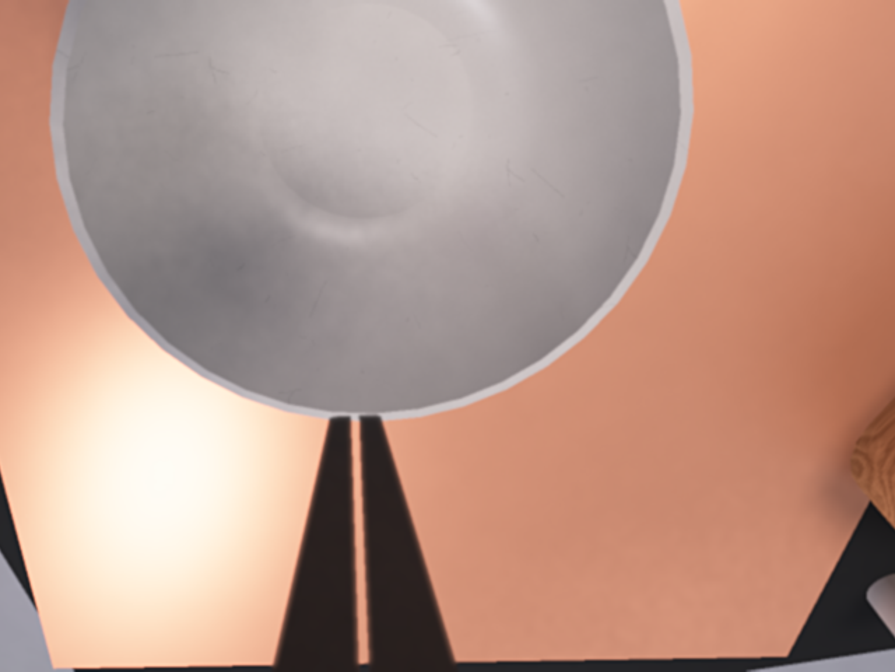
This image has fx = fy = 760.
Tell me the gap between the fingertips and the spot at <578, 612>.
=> 0.291 metres
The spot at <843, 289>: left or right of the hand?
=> right
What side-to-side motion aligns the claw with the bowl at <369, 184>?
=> right 0.008 metres
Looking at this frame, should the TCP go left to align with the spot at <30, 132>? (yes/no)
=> yes
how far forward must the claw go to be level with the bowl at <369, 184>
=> 0.141 metres
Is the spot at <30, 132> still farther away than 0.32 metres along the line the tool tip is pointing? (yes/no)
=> no
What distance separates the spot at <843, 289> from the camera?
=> 0.269 metres
